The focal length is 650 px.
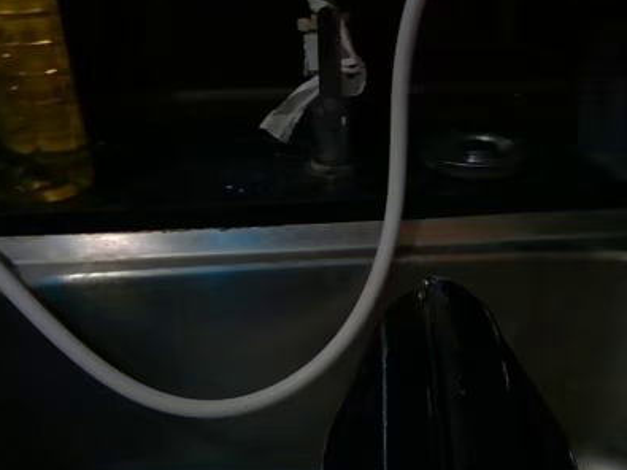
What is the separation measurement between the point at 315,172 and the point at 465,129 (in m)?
0.121

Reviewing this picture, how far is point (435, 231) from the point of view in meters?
0.416

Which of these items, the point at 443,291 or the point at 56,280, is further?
the point at 56,280

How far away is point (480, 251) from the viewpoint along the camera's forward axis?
1.344 feet

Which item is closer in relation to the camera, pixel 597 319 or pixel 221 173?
pixel 597 319

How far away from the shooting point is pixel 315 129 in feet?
1.404

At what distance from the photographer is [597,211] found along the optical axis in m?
0.418

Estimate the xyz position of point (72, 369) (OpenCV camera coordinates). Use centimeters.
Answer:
(-15.1, 8.3, 42.3)

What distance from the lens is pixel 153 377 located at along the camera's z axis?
434 millimetres

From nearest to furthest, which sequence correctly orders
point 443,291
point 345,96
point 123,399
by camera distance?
1. point 443,291
2. point 345,96
3. point 123,399

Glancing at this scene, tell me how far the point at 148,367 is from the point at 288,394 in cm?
9.5

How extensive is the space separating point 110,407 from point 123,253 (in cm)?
10.4

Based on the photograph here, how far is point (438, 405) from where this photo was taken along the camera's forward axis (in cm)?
7.4

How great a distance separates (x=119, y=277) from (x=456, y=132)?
256mm

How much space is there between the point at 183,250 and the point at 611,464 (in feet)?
1.088

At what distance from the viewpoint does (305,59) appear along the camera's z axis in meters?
0.425

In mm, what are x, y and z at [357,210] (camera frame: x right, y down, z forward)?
(29, -17, 425)

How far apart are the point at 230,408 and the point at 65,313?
0.119 meters

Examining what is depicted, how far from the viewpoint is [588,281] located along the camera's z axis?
0.408 meters

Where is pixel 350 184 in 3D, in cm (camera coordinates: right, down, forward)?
(2.5, -3.5, 43.9)

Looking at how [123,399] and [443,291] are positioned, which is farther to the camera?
[123,399]

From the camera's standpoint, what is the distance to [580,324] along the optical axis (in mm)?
419

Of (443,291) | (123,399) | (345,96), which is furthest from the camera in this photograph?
(123,399)
